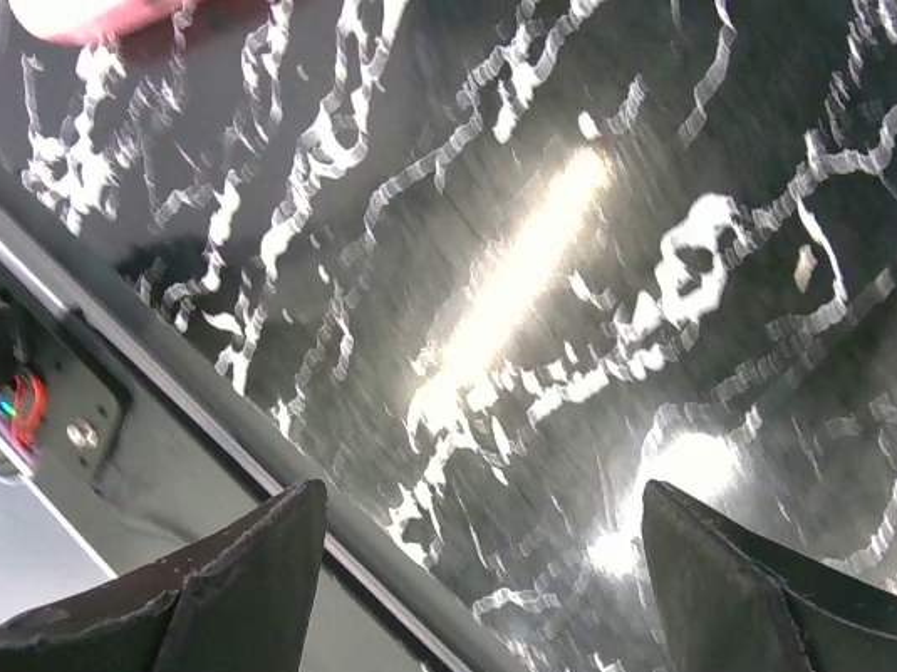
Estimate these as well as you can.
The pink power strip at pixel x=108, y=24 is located 30.4 cm from the end effector's fingertips.
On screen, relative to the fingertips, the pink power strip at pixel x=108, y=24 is higher.
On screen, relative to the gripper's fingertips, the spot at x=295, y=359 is higher.
